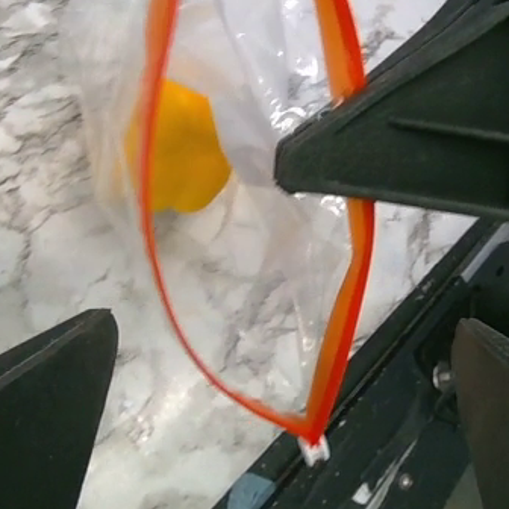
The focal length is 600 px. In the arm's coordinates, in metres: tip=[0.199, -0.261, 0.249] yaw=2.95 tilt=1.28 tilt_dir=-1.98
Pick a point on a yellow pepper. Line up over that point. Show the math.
Yellow pepper: pixel (190, 167)
Where the gripper would land: (44, 405)
Gap right in the image: about 0.047 m
Gap up in the image: about 0.132 m
Image right, in the arm's axes = (cos(yaw), sin(yaw)) = (cos(2.95), sin(2.95)) = (-0.982, 0.190)
Image up, in the arm's axes = (-sin(yaw), cos(yaw)) = (-0.190, -0.982)
Move = gap right * image right + gap up * image up = 0.047 * (-0.982, 0.190) + 0.132 * (-0.190, -0.982) = (-0.071, -0.121) m
Goal = tip + move = (0.199, -0.261) + (-0.071, -0.121) = (0.128, -0.382) m
Length of the move = sqrt((-0.071)^2 + (-0.121)^2) = 0.140 m
Already lined up (within 0.02 m)? 0.140 >= 0.02, so no
